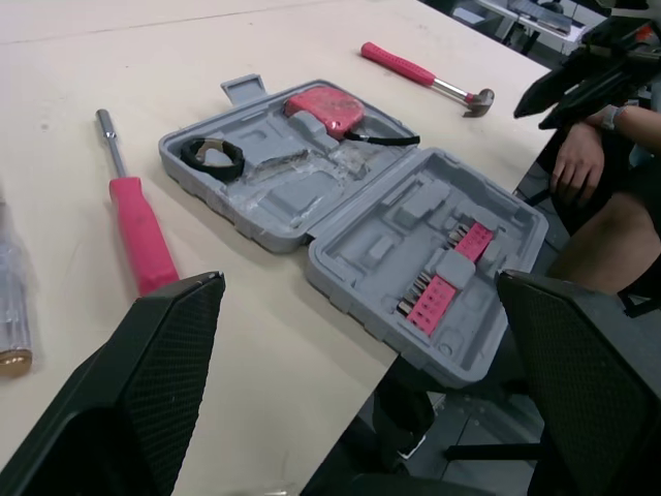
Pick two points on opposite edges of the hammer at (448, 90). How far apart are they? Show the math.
Real size: about 14.9 cm
Edge pixels: (380, 64), (489, 107)
Apparent size = sqrt((489 - 380)^2 + (107 - 64)^2) = 117 px
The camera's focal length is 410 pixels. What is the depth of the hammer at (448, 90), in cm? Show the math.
Distance from the camera = focal length * real size / apparent size = 410 * 14.9 / 117 = 52.2 cm
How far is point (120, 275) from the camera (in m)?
0.220
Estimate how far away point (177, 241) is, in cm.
24.6
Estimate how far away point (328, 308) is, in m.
0.244
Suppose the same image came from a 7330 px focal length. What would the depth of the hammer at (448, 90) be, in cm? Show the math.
Distance from the camera = focal length * real size / apparent size = 7330 * 14.9 / 117 = 933.5 cm
